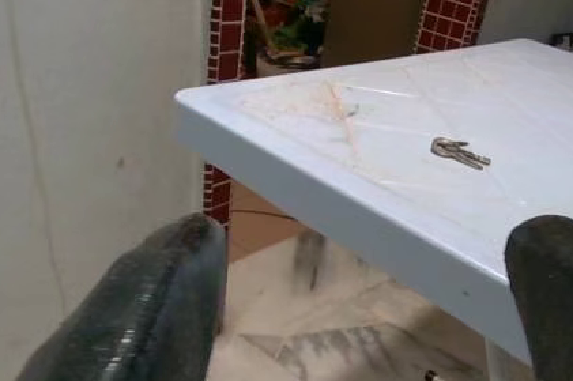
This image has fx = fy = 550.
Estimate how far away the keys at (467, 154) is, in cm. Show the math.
Actual span ~ 5.2 cm
Edge pixels: (432, 142), (491, 162)
Span in the image = sqrt((491 - 432)**2 + (162 - 142)**2) = 62 px
Depth = focal length * actual span / span in the image = 550 * 5.2 / 62 = 46.1 cm
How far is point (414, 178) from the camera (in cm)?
40.6
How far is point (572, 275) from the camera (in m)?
0.079
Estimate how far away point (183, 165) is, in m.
0.958
